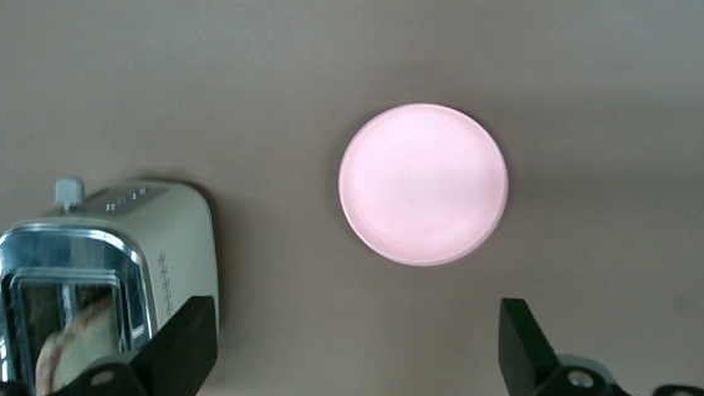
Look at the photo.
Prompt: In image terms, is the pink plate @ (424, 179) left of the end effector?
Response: no

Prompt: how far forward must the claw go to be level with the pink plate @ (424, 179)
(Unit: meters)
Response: Close to 0.427 meters.

